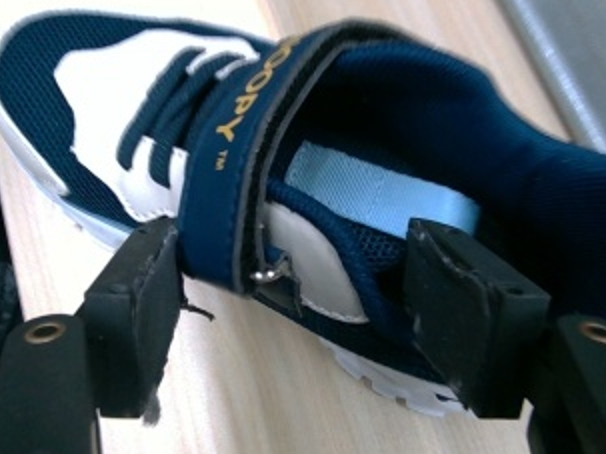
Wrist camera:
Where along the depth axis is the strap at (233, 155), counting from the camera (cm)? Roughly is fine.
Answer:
8cm
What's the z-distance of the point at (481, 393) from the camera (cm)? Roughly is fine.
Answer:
7cm
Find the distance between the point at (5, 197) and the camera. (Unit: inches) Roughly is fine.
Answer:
6in
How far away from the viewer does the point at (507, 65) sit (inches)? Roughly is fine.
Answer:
8in
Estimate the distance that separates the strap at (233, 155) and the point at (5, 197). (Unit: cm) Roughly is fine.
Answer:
14cm
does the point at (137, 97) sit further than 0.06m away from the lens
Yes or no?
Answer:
yes
